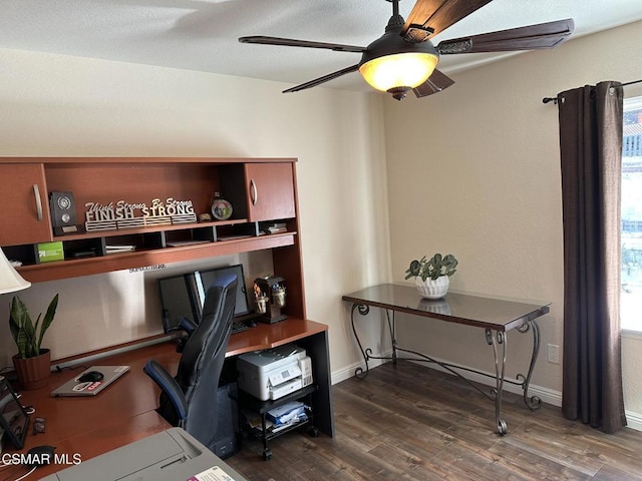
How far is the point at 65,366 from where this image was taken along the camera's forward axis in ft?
7.92

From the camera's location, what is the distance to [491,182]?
10.6 feet

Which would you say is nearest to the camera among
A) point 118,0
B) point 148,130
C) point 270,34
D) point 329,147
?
point 118,0

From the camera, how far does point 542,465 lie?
2.42 metres

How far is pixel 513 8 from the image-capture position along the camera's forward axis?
2.13 meters

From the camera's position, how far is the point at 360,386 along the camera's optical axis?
3.60m

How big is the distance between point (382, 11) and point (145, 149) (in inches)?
62.3

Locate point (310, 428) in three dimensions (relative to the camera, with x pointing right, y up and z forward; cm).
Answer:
(-7, -124, 290)

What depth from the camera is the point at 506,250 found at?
10.5 feet

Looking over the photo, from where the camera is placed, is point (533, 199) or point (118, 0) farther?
point (533, 199)

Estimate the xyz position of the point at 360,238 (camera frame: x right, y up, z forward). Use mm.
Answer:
(346, 13, 3840)

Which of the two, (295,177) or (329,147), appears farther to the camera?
(329,147)

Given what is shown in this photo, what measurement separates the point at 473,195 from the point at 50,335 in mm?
2940

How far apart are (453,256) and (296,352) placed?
1.53 m

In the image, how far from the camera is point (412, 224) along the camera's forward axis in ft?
12.6

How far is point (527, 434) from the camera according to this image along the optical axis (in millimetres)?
2725

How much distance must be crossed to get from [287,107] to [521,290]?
2.17m

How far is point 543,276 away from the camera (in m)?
3.02

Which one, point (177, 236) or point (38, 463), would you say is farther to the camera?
point (177, 236)

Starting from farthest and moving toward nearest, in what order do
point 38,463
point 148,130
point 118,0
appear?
point 148,130 → point 118,0 → point 38,463

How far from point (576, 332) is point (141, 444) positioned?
8.34ft

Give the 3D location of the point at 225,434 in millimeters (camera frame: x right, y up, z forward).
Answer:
(-577, -1169, 2652)

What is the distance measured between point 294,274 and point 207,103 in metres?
1.28
